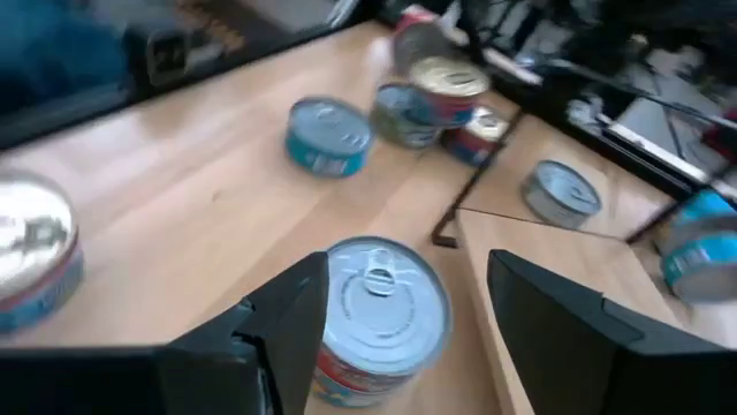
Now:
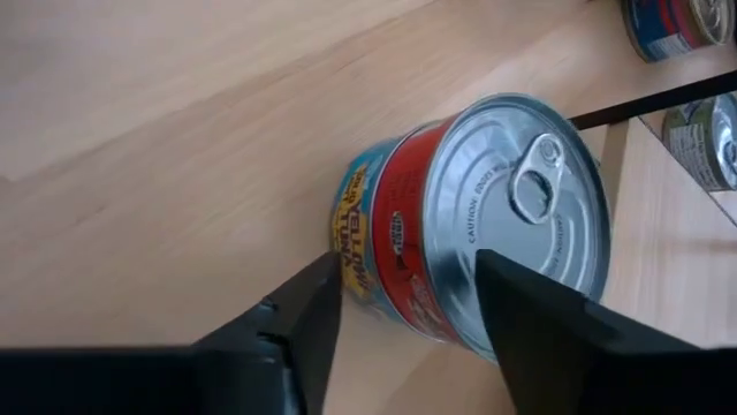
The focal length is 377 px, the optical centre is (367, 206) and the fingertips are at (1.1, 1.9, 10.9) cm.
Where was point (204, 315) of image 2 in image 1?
out of view
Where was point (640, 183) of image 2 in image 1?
[487, 242]
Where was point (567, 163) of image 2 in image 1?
[396, 257]
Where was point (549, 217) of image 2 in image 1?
[396, 288]
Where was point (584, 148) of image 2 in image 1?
[405, 246]
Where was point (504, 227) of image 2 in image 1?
[369, 304]
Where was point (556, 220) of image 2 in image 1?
[404, 288]
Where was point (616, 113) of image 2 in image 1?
[451, 212]
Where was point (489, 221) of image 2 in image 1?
[357, 305]
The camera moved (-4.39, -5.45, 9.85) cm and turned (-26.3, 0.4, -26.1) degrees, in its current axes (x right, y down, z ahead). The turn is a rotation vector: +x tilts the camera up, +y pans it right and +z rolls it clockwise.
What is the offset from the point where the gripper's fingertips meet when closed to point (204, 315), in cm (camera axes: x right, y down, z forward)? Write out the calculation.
Match in image 1: out of view, so can't triangulate
Depth ≈ 12.9 cm
Right of the camera = (x - centre x) * depth / focal length = (204 - 367) * 12.9 / 377 = -5.6 cm
Down from the camera = (y - centre y) * depth / focal length = (315 - 206) * 12.9 / 377 = 3.7 cm
From the fingertips = (right, down, depth) - fingertips = (-5.6, 3.7, 12.9) - (1.1, 1.9, 10.9) = (-6.7, 1.8, 2.0) cm
Would closing now pinch that exact spot? no
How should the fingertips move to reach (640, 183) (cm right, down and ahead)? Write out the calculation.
Match in image 1: (487, 242)
Lens distortion: small
Without the rotation = (487, 242) rotated by (26.3, -0.4, 26.1) degrees = (499, 121)
Disparity in x = 499 - 640 = -141 px
Pixels from centre = 499 - 367 = 132 px
Depth = (focal length * move right - pixels from centre * move ahead) / disparity = (377 * (-4.39) - 132 * 9.85) / (-141) = (-1655.03 - 1300.2) / (-141) = -2955.23 / (-141) = 21.0 cm
Right of the camera ≈ 15.4 cm
Down from the camera ≈ -1.3 cm
From the fingertips = (right, down, depth) - fingertips = (15.4, -1.3, 21.0) - (1.1, 1.9, 10.9) = (14.3, -3.2, 10.1) cm
Would closing now pinch that exact spot? no
